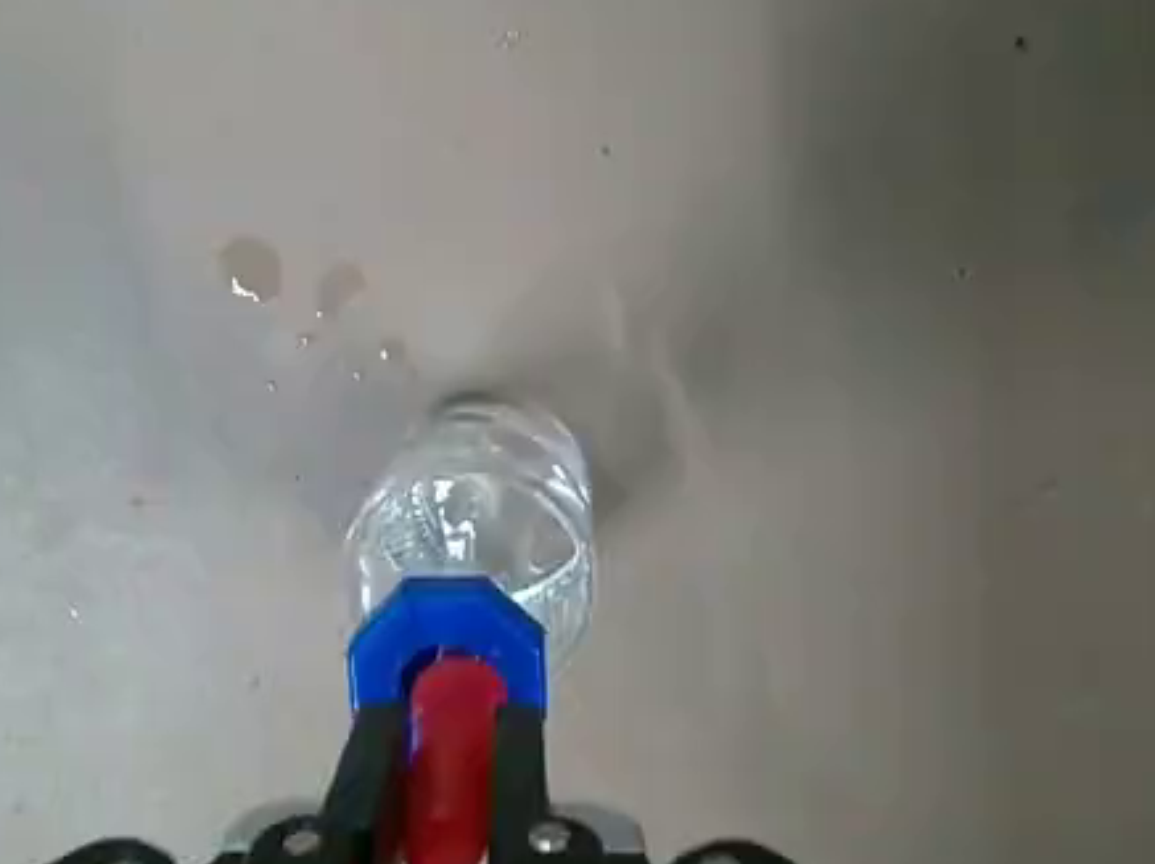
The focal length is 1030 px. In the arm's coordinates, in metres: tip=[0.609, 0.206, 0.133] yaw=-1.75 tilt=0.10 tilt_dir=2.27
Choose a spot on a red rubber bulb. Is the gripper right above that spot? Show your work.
Red rubber bulb: at (458, 696)
Where the gripper would land: (454, 753)
Gap right in the picture ≈ 0.000 m
Gap up in the picture ≈ 0.007 m
Picture right, in the arm's axes = (cos(yaw), sin(yaw)) = (cos(-1.75), sin(-1.75)) = (-0.178, -0.984)
Picture up, in the arm's axes = (-sin(yaw), cos(yaw)) = (0.984, -0.178)
Move = gap right × picture right + gap up × picture up = 0.000 × (-0.178, -0.984) + 0.007 × (0.984, -0.178) = (0.007, -0.001) m
Goal = tip + move = (0.609, 0.206) + (0.007, -0.001) = (0.616, 0.205) m
Distance to move = √(0.007² + (-0.001)²) = 0.007 m
Lined up (within 0.02 m)? 0.007 < 0.02, so yes
